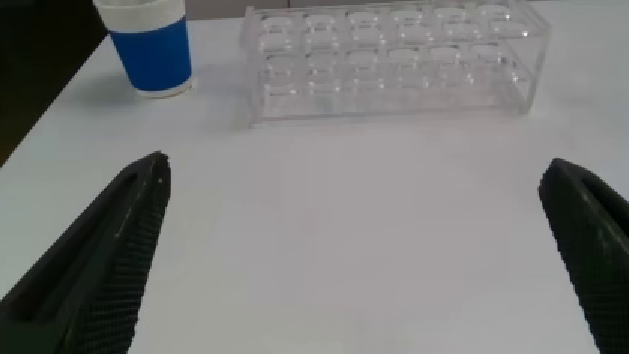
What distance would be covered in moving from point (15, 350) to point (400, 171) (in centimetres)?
30.9

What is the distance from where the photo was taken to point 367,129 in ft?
1.32

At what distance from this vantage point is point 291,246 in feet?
1.01

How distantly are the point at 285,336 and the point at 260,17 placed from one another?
0.892 ft

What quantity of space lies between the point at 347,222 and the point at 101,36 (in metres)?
2.61

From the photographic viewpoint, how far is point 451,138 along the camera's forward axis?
38.5 centimetres

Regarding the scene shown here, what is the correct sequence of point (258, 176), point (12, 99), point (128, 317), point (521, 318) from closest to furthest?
point (128, 317) → point (521, 318) → point (258, 176) → point (12, 99)

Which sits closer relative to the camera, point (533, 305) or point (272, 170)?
point (533, 305)

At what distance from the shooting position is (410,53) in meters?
0.38

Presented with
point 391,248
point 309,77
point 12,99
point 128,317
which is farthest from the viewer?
point 12,99

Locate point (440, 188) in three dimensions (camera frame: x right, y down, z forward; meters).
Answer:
(0.088, 0.008, 0.341)

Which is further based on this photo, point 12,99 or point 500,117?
point 12,99

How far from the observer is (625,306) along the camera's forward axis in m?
0.09

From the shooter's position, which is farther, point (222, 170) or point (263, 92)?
point (263, 92)

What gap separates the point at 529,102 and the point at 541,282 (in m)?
0.18

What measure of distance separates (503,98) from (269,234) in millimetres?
234

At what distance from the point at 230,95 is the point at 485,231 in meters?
0.27

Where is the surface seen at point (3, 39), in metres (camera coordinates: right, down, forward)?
(-1.677, -0.741, 2.604)

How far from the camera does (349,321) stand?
0.26m

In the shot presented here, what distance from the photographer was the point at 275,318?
26.7 cm

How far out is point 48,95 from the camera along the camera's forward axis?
2.11m

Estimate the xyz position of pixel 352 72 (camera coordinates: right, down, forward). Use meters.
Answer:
(0.030, -0.084, 0.392)

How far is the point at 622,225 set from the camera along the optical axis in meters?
0.10
